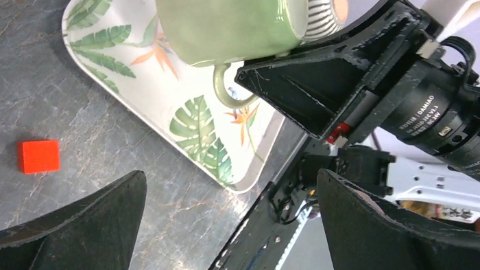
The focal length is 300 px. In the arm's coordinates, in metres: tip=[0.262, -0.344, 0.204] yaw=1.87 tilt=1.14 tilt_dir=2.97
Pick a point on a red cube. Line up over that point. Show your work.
Red cube: pixel (38, 156)
Where the gripper would land: (91, 166)
Gap right in the image ≈ -0.050 m
Gap up in the image ≈ 0.010 m
Image right, in the arm's axes = (cos(yaw), sin(yaw)) = (cos(1.87), sin(1.87)) = (-0.295, 0.956)
Image up, in the arm's axes = (-sin(yaw), cos(yaw)) = (-0.956, -0.295)
Move = gap right × image right + gap up × image up = -0.050 × (-0.295, 0.956) + 0.010 × (-0.956, -0.295) = (0.005, -0.051) m
New position = tip + move = (0.262, -0.344) + (0.005, -0.051) = (0.267, -0.395) m
Length of the move = √(0.005² + (-0.051)²) = 0.051 m
Lined up already (within 0.02 m)? 0.051 ≥ 0.02, so no
